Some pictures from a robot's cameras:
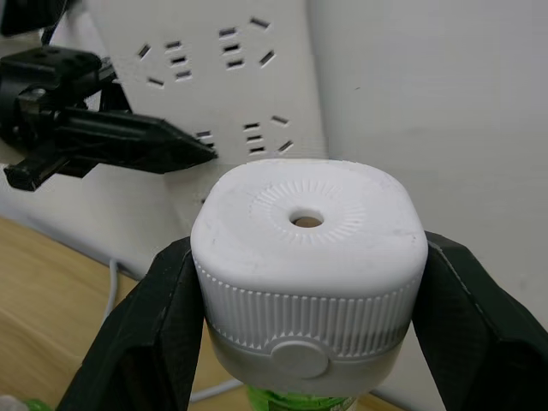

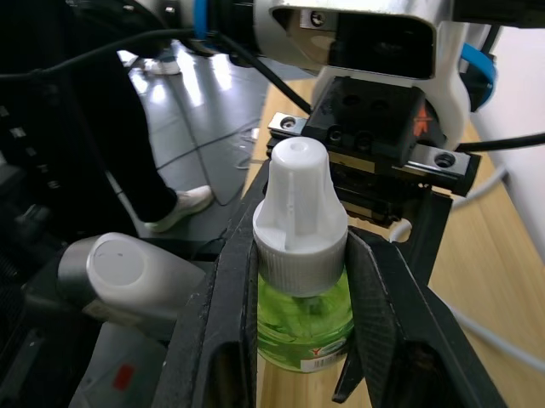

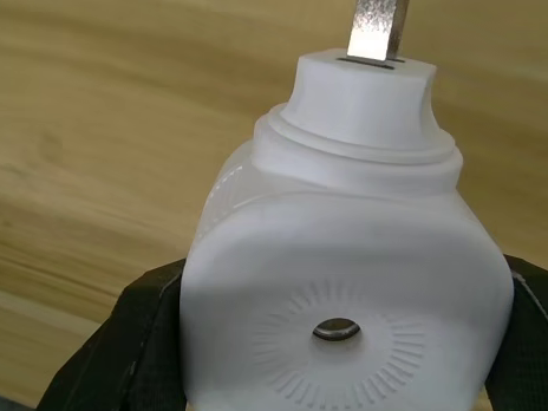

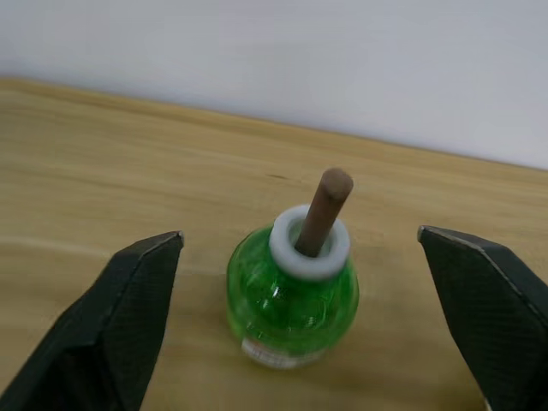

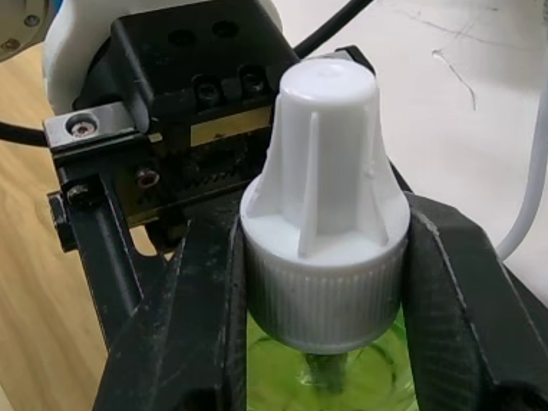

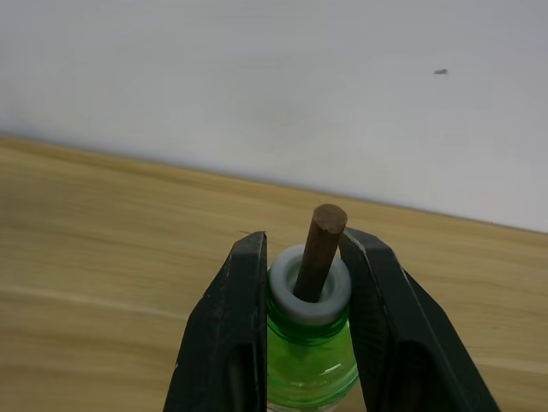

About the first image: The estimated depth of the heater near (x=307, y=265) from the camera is 2.7 in.
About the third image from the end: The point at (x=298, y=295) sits 3.6 in from the camera.
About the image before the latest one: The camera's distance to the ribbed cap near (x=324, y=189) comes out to 3.0 in.
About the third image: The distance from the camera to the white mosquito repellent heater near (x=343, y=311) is 3.0 in.
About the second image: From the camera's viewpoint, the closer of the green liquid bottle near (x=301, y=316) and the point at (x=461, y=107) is the green liquid bottle near (x=301, y=316).
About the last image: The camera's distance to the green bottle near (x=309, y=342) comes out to 3.3 in.
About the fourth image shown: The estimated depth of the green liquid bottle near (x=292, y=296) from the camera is 3.6 in.
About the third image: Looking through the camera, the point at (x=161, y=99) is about 7.2 in away.
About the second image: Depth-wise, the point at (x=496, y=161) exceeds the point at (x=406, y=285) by 13.6 in.
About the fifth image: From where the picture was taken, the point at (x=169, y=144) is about 4.7 in away.
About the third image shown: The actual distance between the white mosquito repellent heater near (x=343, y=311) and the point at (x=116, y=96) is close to 5.8 in.
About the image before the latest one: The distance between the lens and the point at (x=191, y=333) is 2.5 in.
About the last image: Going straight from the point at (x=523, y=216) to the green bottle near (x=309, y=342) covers 10.0 in.
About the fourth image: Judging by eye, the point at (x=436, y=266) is 3.6 in from the camera.
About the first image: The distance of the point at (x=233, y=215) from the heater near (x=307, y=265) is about 1.0 in.
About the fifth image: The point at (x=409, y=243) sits 3.3 in from the camera.
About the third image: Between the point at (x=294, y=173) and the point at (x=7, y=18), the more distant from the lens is the point at (x=7, y=18).
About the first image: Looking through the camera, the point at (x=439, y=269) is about 3.0 in away.
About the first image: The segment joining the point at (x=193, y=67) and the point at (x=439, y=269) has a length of 5.4 in.
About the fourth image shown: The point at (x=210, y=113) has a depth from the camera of 7.8 in.
